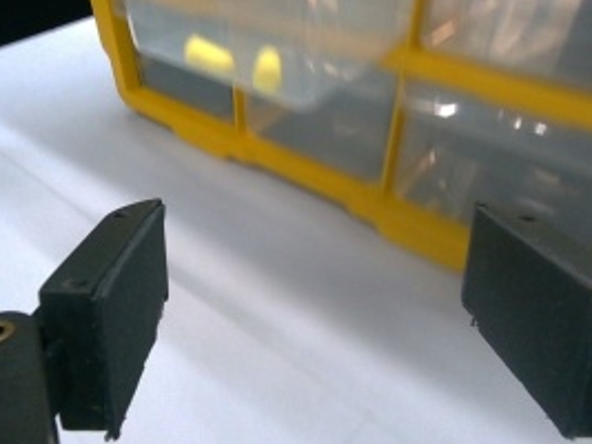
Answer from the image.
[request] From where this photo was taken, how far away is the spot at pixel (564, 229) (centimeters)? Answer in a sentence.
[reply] The spot at pixel (564, 229) has a depth from the camera of 25 centimeters.
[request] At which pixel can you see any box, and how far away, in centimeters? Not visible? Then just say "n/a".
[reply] (424, 65), 24 centimeters
